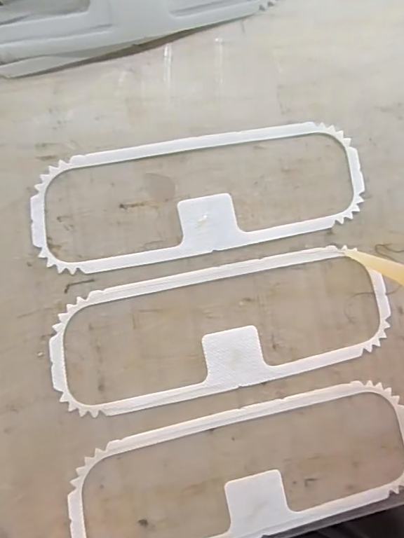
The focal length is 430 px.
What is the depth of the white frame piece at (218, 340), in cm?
24.4
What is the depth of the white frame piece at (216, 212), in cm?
25.0
